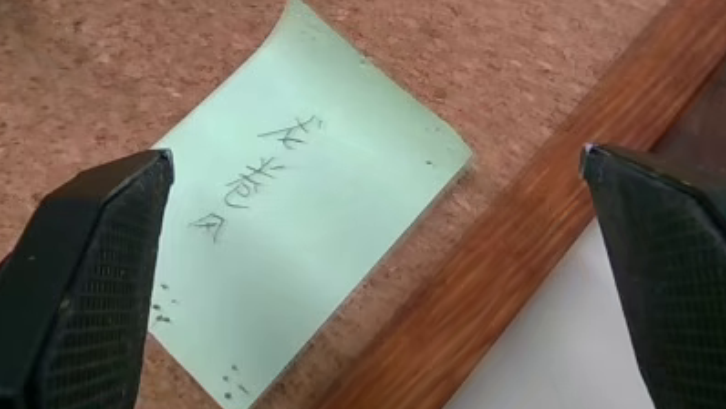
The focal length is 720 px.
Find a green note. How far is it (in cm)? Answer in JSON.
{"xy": [309, 161], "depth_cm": 15.2}
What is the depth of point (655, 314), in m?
0.085
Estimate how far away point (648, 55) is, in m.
0.170
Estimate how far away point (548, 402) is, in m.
0.151
